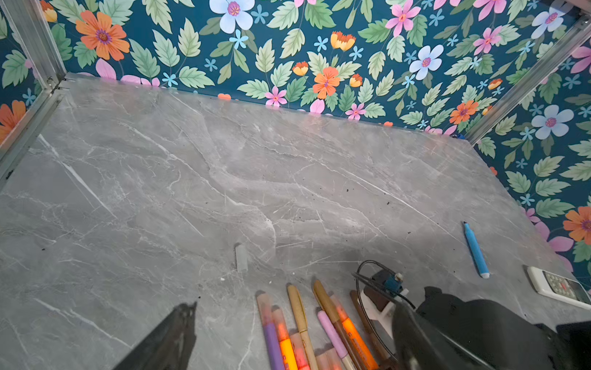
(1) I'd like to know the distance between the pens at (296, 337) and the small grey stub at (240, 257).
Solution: About 12.9cm.
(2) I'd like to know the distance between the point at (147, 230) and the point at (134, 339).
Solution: About 13.2cm.
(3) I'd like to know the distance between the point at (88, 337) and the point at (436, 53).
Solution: About 84.4cm.
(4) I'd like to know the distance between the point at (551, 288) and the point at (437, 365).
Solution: About 68.2cm.
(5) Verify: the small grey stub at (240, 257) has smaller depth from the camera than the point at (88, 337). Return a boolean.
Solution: False
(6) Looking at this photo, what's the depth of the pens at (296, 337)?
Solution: About 32.9cm.
